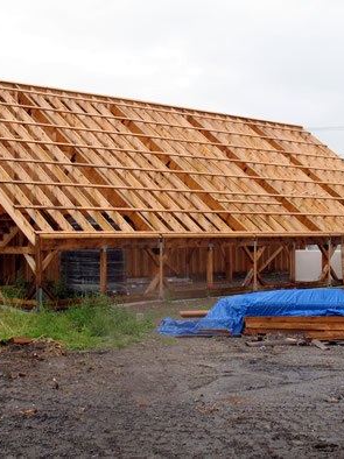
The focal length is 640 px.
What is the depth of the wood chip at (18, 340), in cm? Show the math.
Opposite edges: (8, 340), (32, 340)
Physical span ≈ 32.7 cm
Span in pixels = 32 - 8 = 24 px
Distance from the camera = focal length · physical span / span in pixels = 640 · 32.7 / 24 = 872.0 cm
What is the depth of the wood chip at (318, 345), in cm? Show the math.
Opposite edges: (311, 340), (328, 349)
Physical span ≈ 28.2 cm
Span in pixels = √((328 - 311)² + (349 - 340)²) = 19 px
Distance from the camera = focal length · physical span / span in pixels = 640 · 28.2 / 19 = 949.9 cm
